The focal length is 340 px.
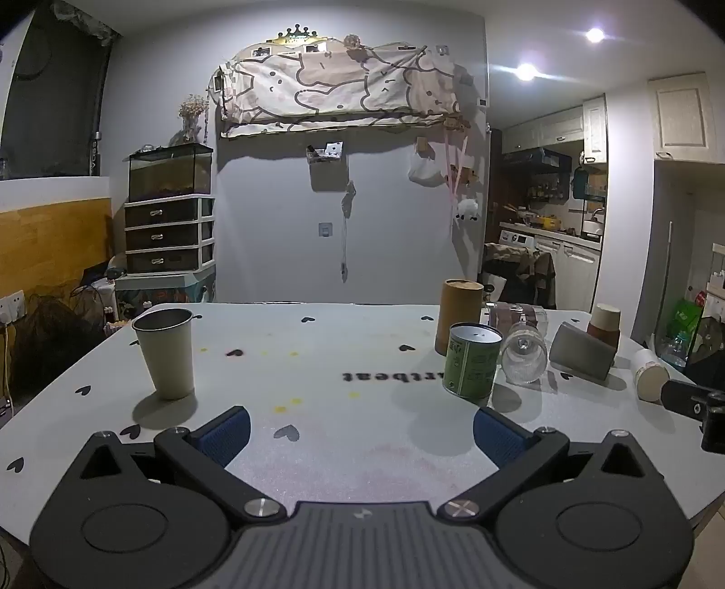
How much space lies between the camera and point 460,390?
16.98 inches

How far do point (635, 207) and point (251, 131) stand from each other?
202.2cm

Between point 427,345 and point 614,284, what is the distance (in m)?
1.806

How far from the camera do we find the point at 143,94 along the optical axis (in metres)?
0.986

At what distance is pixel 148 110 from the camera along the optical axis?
1019 millimetres

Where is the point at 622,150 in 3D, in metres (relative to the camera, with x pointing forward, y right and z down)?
(1.367, 1.580, -1.096)

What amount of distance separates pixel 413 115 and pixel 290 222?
657mm

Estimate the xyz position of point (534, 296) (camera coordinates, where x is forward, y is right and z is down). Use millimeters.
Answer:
(1501, 845, -170)

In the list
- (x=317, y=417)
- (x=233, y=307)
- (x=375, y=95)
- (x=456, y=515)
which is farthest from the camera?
(x=375, y=95)

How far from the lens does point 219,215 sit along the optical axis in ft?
4.072

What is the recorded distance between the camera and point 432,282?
1.395 m

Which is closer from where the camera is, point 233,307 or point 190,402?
point 190,402

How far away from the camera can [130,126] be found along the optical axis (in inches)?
40.54

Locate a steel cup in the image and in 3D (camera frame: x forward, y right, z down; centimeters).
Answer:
(166, 354), at (35.8, -23.5, 2.7)

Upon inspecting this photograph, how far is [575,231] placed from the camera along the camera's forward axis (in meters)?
2.520

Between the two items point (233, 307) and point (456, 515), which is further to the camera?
point (233, 307)

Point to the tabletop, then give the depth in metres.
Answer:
(316,362), 0.515 metres

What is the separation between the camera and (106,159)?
41.76 inches

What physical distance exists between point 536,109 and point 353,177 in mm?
2107

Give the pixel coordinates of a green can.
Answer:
(474, 359)

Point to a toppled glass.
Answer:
(523,357)

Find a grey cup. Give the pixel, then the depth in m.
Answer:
[584, 354], 0.474 m
